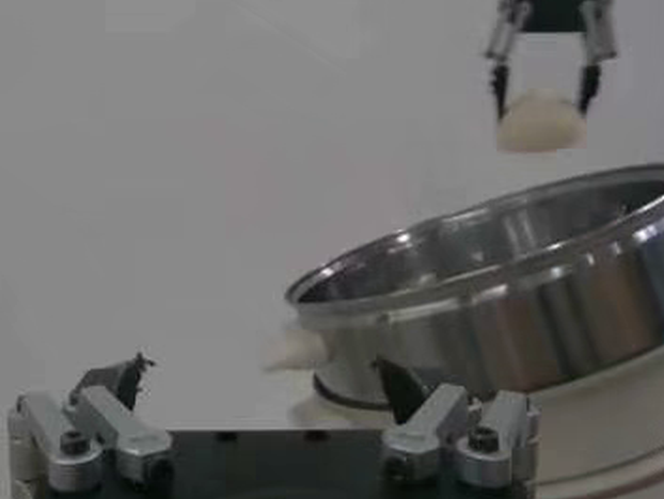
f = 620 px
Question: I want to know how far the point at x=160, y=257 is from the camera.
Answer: The camera is 730 millimetres from the point at x=160, y=257.

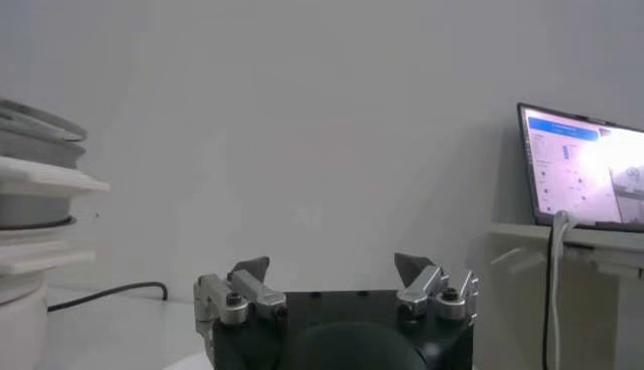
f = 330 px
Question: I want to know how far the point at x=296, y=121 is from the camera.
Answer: The camera is 650 millimetres from the point at x=296, y=121.

